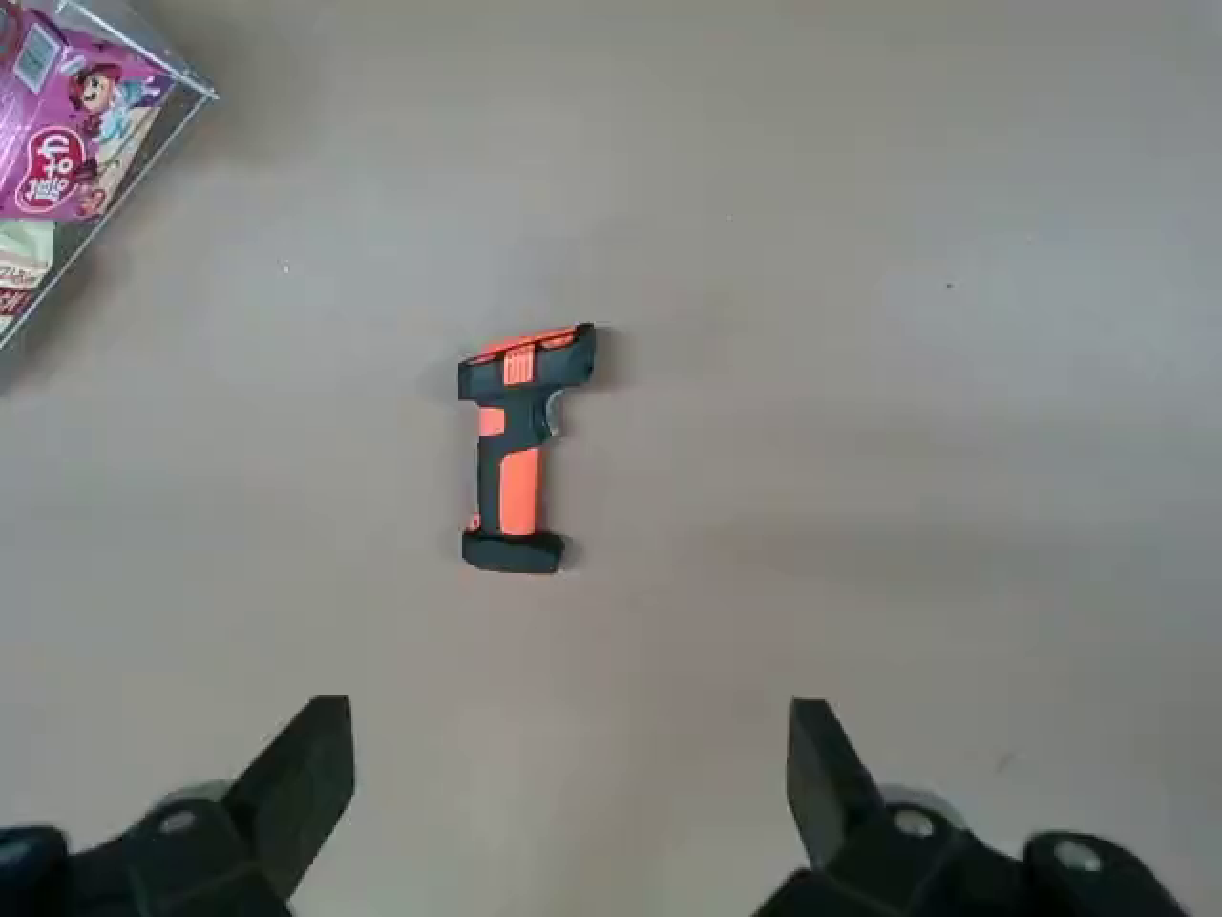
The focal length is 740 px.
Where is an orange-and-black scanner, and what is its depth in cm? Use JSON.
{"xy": [516, 377], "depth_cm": 52.4}
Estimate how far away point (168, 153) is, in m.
0.563
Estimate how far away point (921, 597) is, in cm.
58.8
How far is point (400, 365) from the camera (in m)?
0.580
